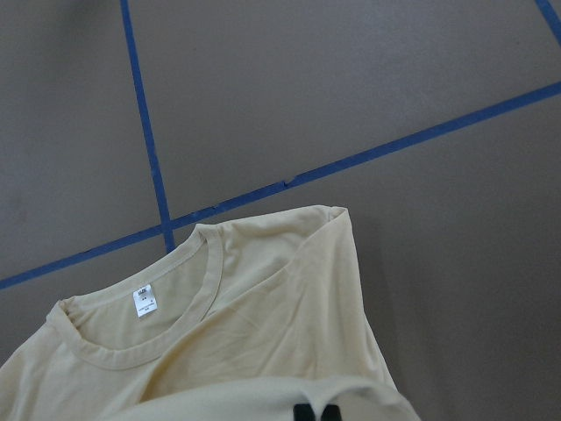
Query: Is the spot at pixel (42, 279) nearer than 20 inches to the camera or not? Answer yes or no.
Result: yes
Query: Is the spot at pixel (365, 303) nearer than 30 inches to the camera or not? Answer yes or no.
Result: yes
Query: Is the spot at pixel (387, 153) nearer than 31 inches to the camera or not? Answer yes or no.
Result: yes
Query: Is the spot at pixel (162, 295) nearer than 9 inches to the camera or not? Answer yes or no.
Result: no
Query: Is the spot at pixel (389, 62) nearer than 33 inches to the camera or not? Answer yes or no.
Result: yes
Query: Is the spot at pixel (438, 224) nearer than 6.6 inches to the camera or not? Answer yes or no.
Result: no
